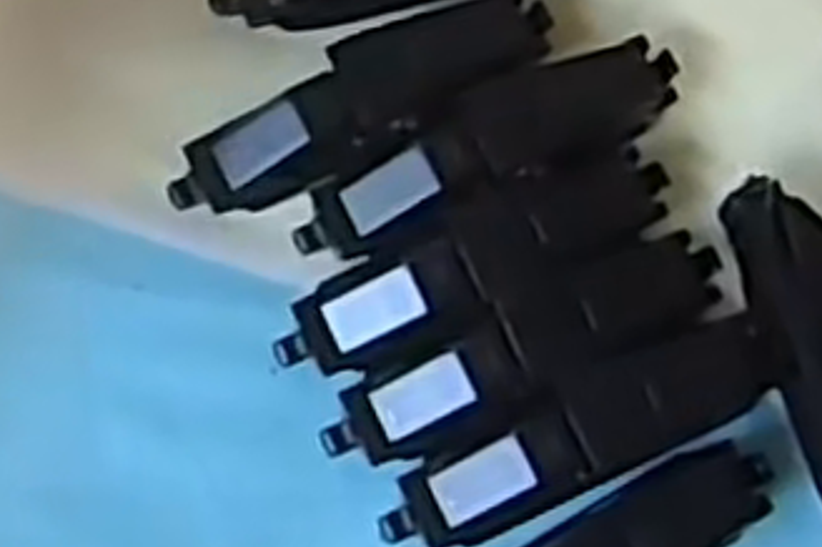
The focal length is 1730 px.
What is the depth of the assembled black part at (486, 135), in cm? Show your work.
Edge pixels: (295, 233), (677, 70)
True size ≈ 8.2 cm
Apparent size = √((677 − 295)² + (233 − 70)²) = 415 px
Depth = focal length × true size / apparent size = 1730 × 8.2 / 415 = 34.2 cm
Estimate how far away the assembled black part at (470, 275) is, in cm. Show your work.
Edge pixels: (285, 366), (655, 163)
True size ≈ 8.1 cm
Apparent size = √((655 − 285)² + (366 − 163)²) = 422 px
Depth = focal length × true size / apparent size = 1730 × 8.1 / 422 = 33.2 cm
